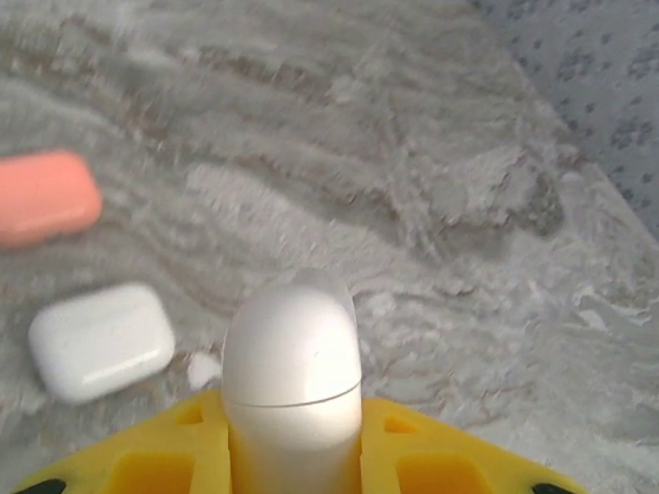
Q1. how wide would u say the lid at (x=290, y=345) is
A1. 20mm

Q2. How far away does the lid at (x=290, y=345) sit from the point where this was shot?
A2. 74mm

